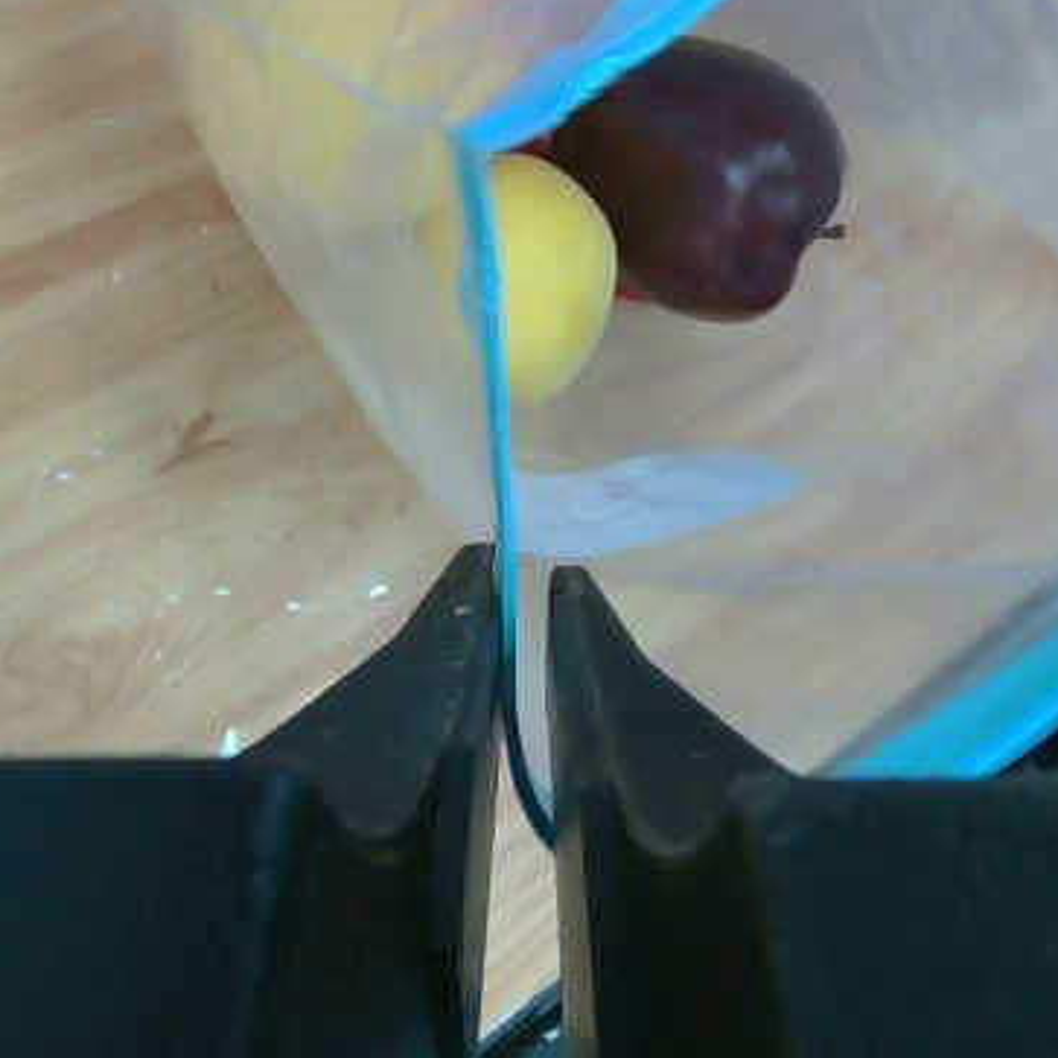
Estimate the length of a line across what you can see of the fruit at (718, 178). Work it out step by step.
True size ≈ 6.4 cm
Edge pixels: (619, 241), (826, 111)
Size in the image = sqrt((826 - 619)^2 + (241 - 111)^2) = 244 px
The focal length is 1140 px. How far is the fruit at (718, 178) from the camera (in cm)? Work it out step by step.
Distance = focal length * true size / size in the image = 1140 * 6.4 / 244 = 29.9 cm
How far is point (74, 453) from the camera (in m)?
0.32
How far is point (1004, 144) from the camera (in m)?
0.47
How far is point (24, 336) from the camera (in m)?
0.31
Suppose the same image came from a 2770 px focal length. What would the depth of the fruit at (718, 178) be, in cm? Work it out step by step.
Distance = focal length * true size / size in the image = 2770 * 6.4 / 244 = 72.7 cm
